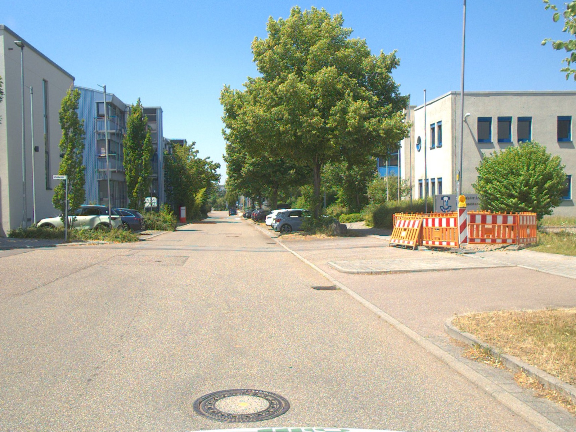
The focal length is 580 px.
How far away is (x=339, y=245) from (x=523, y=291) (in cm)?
1342

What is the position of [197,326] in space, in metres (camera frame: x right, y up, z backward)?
(-1.22, -1.42, -7.81)

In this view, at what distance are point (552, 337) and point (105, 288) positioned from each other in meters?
8.23

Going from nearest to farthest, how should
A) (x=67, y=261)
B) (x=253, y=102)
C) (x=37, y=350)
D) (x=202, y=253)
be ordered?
(x=37, y=350)
(x=67, y=261)
(x=202, y=253)
(x=253, y=102)

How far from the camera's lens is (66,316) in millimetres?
8132

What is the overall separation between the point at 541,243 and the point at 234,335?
15897mm

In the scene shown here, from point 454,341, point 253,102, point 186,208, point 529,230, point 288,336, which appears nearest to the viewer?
point 454,341

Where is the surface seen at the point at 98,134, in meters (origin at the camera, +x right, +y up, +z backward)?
(-16.16, 6.59, -48.99)

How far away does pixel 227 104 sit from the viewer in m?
31.3

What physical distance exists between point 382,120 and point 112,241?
14.0 m

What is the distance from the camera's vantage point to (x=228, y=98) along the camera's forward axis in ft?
104

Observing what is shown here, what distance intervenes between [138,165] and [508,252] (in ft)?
97.6

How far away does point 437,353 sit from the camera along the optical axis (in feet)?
20.9

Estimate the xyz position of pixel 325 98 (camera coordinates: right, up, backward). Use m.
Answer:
(1.86, 5.52, -28.58)

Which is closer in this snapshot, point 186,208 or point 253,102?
point 253,102

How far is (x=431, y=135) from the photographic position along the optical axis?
3907 cm

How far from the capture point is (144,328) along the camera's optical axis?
7679mm

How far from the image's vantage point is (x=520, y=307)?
8.88 meters

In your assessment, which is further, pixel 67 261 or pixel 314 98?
pixel 314 98

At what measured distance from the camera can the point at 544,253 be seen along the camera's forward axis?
16.8 m

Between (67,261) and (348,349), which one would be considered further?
(67,261)

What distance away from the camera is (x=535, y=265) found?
1373cm

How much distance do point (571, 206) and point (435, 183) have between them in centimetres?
816
